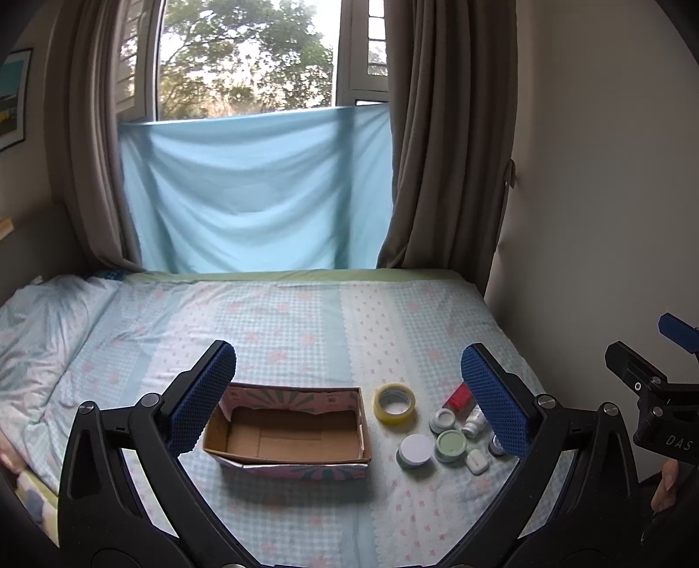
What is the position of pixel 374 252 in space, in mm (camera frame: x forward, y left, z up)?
(1260, -114, 71)

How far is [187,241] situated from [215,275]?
1.083 ft

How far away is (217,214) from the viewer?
1.078 metres

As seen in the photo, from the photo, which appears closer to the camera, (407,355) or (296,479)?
(296,479)

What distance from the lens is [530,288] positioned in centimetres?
82.0

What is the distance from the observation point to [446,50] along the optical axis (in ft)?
2.037

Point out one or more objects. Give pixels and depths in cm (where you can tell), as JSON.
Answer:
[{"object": "yellow tape roll", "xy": [394, 403], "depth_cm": 58.2}, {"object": "white-lidded jar", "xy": [415, 450], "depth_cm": 43.4}, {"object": "red box", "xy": [459, 398], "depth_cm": 54.3}, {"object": "green-lidded jar", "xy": [451, 445], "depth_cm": 44.7}, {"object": "white earbud case", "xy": [477, 462], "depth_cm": 41.1}, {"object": "pillow", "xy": [39, 323]}]

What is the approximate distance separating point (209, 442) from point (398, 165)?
988mm

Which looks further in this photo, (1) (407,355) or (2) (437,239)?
(2) (437,239)

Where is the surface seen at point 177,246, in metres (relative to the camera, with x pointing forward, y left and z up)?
(1.146, 0.865, 0.106)

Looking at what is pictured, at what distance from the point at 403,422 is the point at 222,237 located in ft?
3.439

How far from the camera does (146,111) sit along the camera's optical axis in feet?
2.585

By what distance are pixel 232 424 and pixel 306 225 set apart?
0.857m

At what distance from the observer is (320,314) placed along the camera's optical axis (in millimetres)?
839

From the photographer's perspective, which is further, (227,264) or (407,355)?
(227,264)

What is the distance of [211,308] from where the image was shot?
2.719 feet

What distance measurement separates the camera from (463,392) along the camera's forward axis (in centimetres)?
55.7

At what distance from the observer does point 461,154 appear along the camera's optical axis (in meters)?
0.848
